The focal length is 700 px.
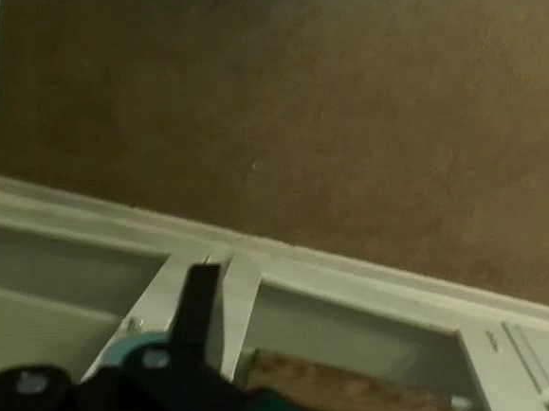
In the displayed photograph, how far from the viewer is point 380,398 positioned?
938mm

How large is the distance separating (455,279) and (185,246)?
54.8cm

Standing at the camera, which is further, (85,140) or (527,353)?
(85,140)

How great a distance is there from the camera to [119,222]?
1.333 metres

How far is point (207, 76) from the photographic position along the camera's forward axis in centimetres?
132.9

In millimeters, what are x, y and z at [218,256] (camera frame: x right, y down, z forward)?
(-102, 92, 1267)

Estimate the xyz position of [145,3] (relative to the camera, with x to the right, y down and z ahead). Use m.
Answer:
(-0.241, -0.380, 1.303)

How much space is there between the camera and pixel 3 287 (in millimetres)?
1009

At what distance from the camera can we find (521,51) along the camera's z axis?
4.174 ft

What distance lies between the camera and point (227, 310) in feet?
3.504

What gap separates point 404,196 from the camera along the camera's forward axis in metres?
1.363

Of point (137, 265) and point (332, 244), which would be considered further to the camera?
point (332, 244)

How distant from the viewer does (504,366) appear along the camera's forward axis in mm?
1125

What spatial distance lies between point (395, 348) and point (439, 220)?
0.333 m

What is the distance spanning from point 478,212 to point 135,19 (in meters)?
0.758

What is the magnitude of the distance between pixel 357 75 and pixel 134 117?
1.450 feet

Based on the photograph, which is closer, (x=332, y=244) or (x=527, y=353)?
(x=527, y=353)

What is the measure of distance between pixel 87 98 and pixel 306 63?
1.420 feet

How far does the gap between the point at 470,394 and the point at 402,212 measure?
42.5 cm

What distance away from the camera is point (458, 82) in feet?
4.250

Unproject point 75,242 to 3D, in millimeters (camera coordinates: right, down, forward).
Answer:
(-342, 64, 1199)
